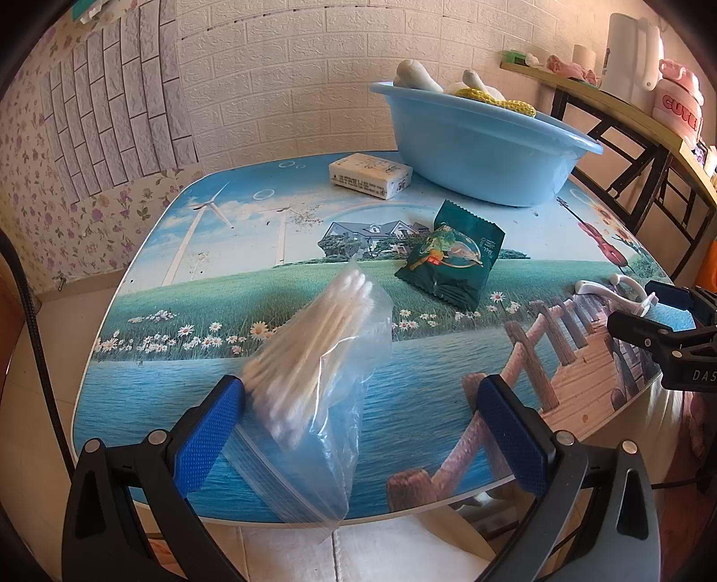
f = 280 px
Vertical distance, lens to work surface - 11 cm.
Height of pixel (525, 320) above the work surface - 0 cm.
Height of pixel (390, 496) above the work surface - 0 cm.
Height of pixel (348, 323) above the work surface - 2 cm.
